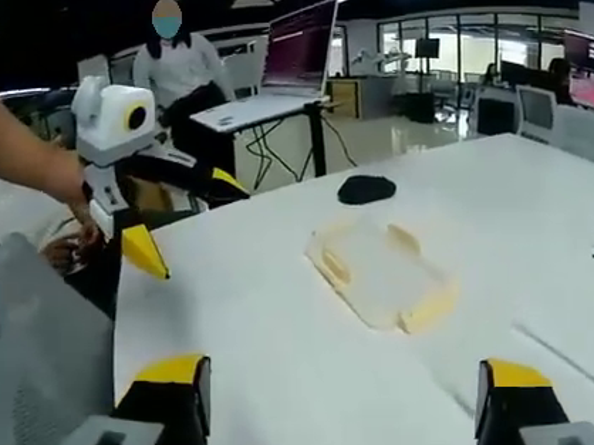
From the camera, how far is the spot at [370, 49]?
Estimated at 507.4 centimetres.
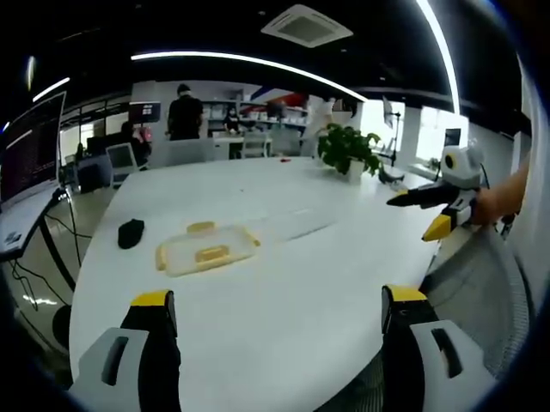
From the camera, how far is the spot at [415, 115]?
Estimated at 367.9 centimetres.
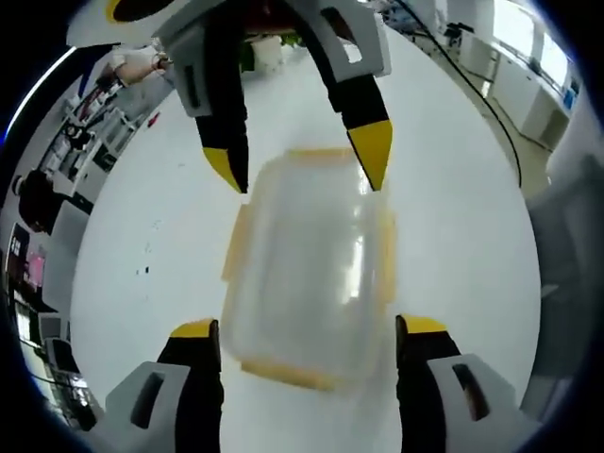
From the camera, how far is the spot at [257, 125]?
Estimated at 31.6 centimetres.
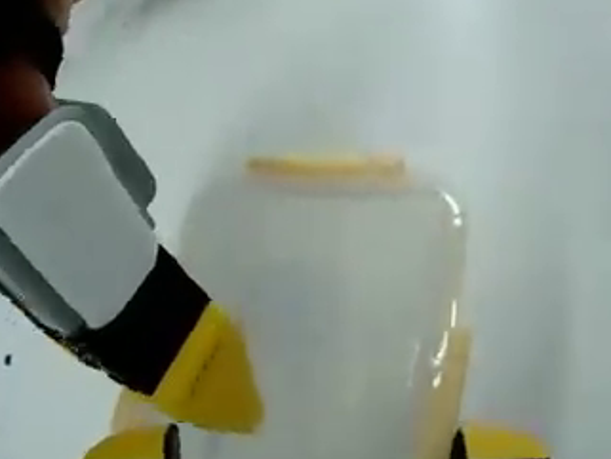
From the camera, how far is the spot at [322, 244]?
Estimated at 21.8 centimetres.
